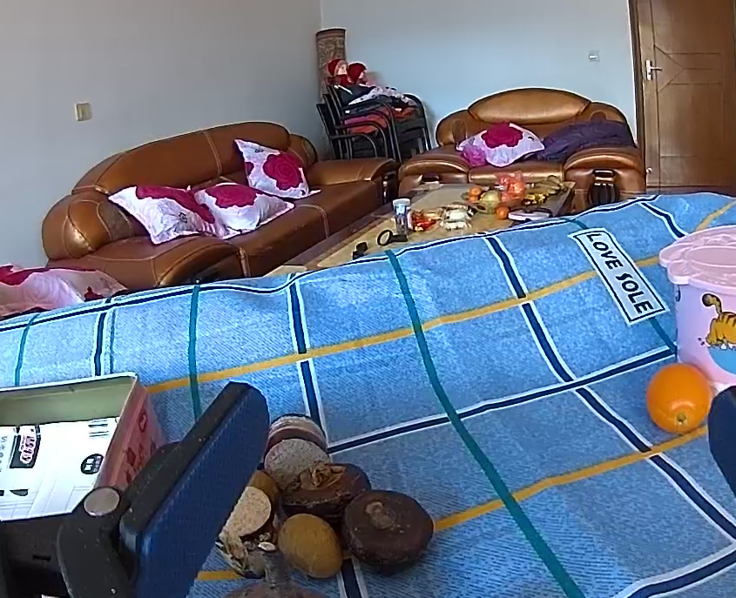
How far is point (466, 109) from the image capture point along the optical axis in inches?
147.51

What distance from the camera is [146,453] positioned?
281 millimetres

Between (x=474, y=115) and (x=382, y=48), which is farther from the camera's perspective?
(x=382, y=48)

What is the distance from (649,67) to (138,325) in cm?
418.1

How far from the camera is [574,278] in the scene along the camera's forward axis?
36.5cm

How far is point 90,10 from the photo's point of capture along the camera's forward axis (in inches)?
90.00

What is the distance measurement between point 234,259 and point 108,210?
68.5cm

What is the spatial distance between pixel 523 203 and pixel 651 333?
66.20 inches

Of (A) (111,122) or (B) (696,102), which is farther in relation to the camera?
(B) (696,102)

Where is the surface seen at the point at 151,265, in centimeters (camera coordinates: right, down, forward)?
(-82.5, -10.5, 190.4)

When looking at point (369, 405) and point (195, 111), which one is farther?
point (195, 111)

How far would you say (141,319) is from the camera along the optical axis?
0.379 m

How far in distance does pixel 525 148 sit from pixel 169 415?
3224 mm

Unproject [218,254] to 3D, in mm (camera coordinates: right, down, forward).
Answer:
(-614, -165, 2120)

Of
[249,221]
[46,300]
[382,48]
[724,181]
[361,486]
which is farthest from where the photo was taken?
[382,48]

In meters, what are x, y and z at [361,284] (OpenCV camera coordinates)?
(-0.005, -0.010, 0.385)

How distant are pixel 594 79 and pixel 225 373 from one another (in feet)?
13.346

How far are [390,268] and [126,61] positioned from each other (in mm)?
2902

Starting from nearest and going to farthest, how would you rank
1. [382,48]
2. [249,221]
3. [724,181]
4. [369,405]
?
[369,405], [249,221], [724,181], [382,48]

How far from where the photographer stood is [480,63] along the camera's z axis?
385.5cm

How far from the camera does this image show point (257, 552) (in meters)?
0.208

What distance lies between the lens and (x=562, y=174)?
9.493 feet

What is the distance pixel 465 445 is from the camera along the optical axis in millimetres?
277
